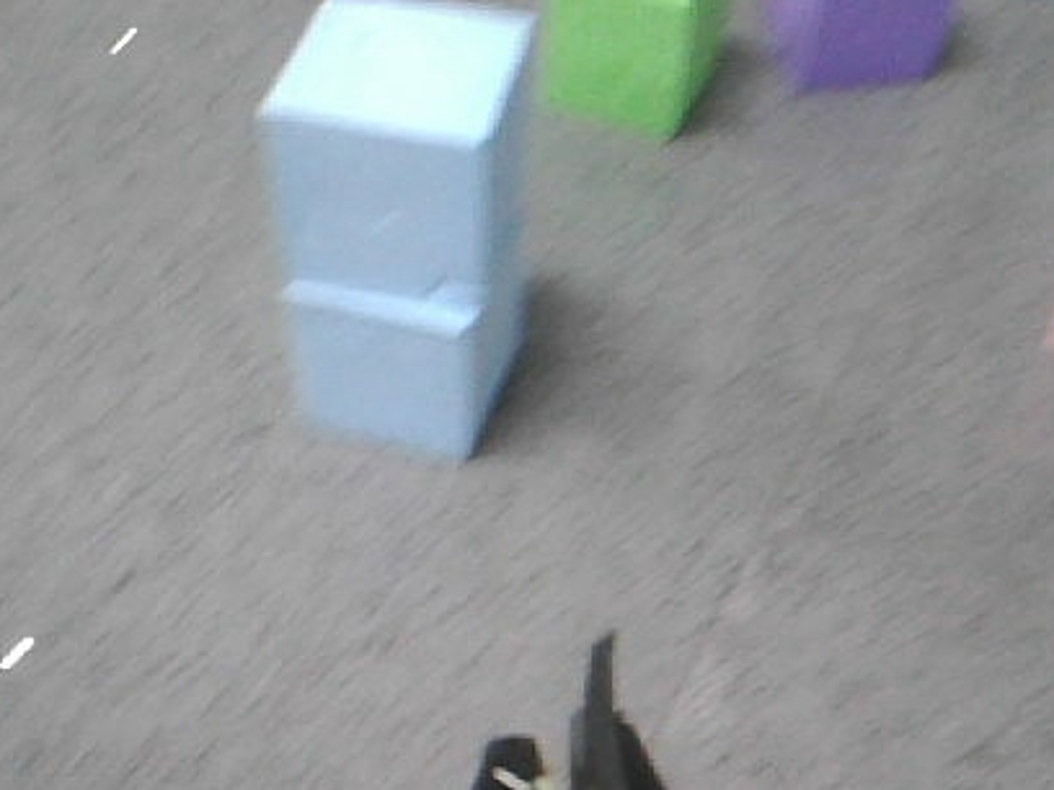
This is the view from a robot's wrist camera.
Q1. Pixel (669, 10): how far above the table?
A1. 0.059m

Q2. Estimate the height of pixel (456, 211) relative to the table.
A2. 0.098m

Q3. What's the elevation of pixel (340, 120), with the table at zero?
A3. 0.121m

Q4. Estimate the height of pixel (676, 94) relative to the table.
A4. 0.023m

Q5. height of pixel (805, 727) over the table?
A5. 0.000m

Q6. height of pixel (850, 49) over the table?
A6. 0.021m

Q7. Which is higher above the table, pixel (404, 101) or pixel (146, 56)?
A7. Pixel (404, 101)

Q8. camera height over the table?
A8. 0.326m

